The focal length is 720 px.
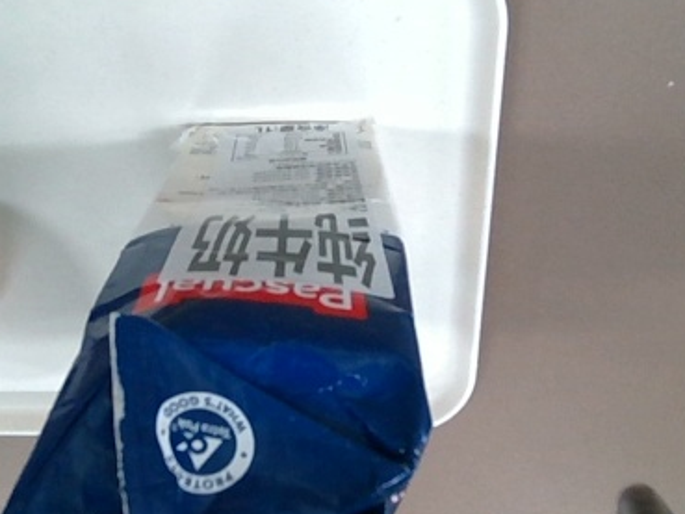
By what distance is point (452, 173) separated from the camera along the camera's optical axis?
0.284 metres

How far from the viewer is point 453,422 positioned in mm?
356

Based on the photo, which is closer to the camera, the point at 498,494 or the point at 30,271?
the point at 30,271

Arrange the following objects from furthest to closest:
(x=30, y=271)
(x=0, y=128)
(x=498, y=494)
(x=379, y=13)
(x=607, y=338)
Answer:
(x=498, y=494), (x=607, y=338), (x=30, y=271), (x=0, y=128), (x=379, y=13)

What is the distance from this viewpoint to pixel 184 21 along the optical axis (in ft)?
0.841

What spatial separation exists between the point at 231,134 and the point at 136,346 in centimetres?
15.3

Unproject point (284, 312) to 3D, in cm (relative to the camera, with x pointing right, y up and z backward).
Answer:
(-1.1, -1.1, -13.6)

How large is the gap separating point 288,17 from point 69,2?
0.079 meters

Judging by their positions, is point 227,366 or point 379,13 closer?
point 227,366

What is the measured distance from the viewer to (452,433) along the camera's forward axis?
0.361 metres

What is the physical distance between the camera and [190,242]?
0.545 ft

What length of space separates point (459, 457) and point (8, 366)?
0.229 metres

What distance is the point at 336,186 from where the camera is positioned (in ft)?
0.697

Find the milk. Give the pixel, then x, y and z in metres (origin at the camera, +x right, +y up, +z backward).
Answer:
(260,386), at (-0.014, -0.022, -0.123)

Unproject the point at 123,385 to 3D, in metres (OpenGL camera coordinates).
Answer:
(-0.037, -0.022, -0.118)

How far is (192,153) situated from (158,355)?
133 mm

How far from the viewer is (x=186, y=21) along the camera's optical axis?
256 millimetres

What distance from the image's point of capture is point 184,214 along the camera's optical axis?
0.611 ft
